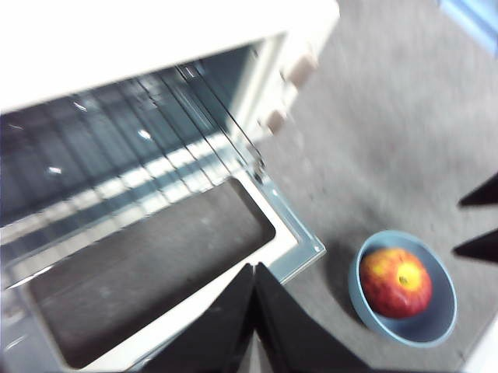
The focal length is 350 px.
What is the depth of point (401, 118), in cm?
61.4
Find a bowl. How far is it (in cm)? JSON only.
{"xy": [426, 329], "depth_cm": 38.7}
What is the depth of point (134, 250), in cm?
37.3
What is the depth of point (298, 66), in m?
0.334
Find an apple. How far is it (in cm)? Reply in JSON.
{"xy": [397, 284], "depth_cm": 37.8}
